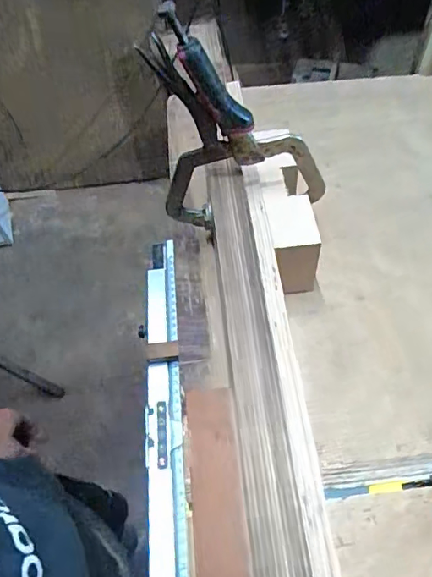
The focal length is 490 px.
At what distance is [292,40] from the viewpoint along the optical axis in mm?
1791

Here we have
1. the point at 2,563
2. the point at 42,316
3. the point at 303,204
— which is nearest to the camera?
the point at 2,563

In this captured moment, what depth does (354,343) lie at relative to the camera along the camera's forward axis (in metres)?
0.495

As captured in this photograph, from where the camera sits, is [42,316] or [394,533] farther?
[42,316]

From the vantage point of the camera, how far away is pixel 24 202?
194.0 cm

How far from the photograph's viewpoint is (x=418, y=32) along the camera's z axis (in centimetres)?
172.8

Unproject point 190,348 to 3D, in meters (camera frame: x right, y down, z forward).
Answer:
(-0.026, 0.062, 0.516)

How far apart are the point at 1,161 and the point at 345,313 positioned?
1.669 meters

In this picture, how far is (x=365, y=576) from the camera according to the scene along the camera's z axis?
15.61 inches

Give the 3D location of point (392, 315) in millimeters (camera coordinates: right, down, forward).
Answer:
(185, 28, 512)

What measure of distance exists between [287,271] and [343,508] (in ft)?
0.730

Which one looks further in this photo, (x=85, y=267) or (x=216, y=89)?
(x=85, y=267)

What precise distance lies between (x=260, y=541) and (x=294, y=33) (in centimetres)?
183.5

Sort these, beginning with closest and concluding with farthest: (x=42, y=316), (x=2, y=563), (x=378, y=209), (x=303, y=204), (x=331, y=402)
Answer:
(x=2, y=563), (x=331, y=402), (x=303, y=204), (x=378, y=209), (x=42, y=316)

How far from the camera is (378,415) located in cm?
46.1

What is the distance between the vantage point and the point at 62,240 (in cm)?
192.6

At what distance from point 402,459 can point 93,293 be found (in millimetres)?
1544

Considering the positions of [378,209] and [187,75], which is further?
[378,209]

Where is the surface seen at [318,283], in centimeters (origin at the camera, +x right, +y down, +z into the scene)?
(11.2, -0.6, 53.3)

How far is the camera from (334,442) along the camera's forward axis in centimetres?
44.8

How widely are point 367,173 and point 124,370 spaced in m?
1.283

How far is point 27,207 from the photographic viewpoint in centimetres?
196.0

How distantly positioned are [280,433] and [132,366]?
1.407 metres
